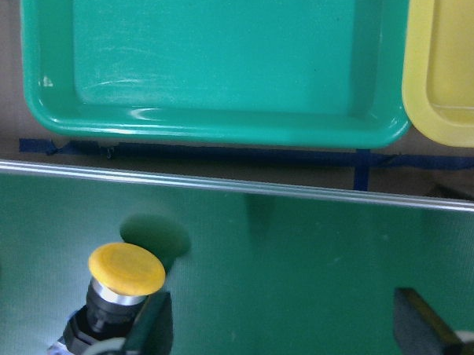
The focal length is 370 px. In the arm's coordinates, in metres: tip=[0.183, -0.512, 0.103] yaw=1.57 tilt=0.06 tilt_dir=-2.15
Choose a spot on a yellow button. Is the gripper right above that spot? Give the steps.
Yellow button: pixel (123, 266)
Where the gripper would land: (278, 267)
Offset right in the picture ≈ -0.082 m
Offset up in the picture ≈ 0.004 m
Picture right, in the arm's axes = (cos(yaw), sin(yaw)) = (cos(1.57), sin(1.57)) = (0.001, 1.000)
Picture up, in the arm's axes = (-sin(yaw), cos(yaw)) = (-1.000, 0.001)
Move = offset right * picture right + offset up * picture up = -0.082 * (0.001, 1.000) + 0.004 * (-1.000, 0.001) = (-0.004, -0.082) m
Target = tip + move = (0.183, -0.512) + (-0.004, -0.082) = (0.179, -0.594) m
Length of the move = sqrt((-0.004)^2 + (-0.082)^2) = 0.082 m
Lined up (within 0.02 m)? 0.082 >= 0.02, so no
